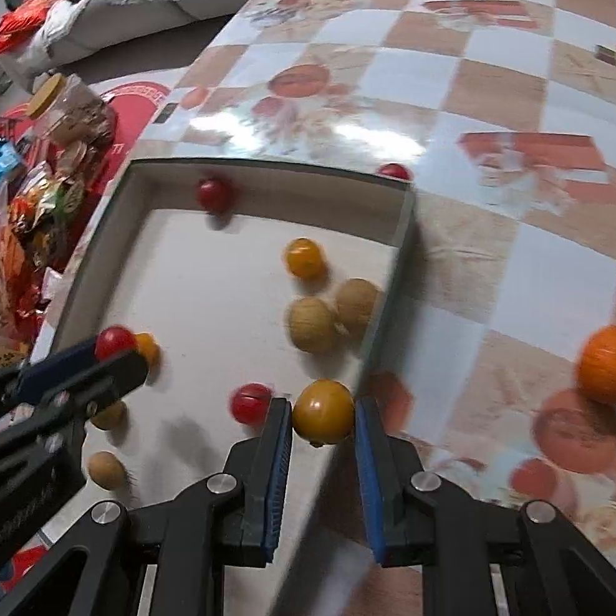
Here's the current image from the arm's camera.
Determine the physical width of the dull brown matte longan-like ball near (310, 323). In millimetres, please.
23 millimetres or so.
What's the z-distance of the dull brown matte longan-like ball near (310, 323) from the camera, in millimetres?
About 178 millimetres.
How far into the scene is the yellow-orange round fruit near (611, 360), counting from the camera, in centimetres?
About 13.1 centimetres.
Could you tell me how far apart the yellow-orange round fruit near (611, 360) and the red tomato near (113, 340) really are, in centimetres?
Close to 22.4 centimetres.
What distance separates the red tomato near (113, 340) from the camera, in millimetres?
Somewhere near 158 millimetres.
